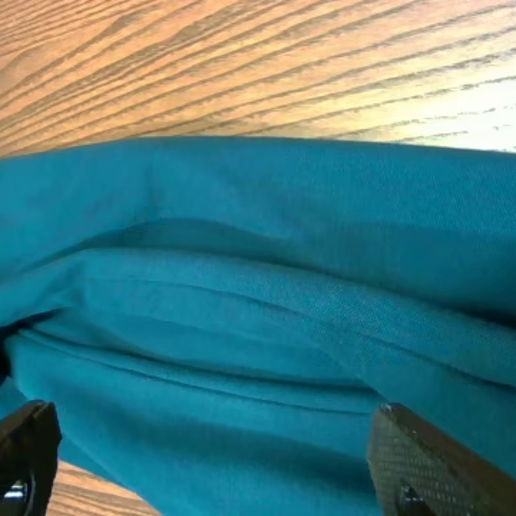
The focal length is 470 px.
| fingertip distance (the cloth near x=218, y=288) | 0.128 m |
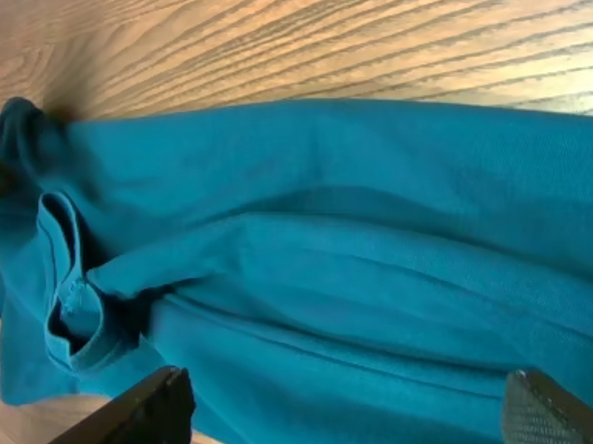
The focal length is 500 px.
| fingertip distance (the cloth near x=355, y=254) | 0.147 m |
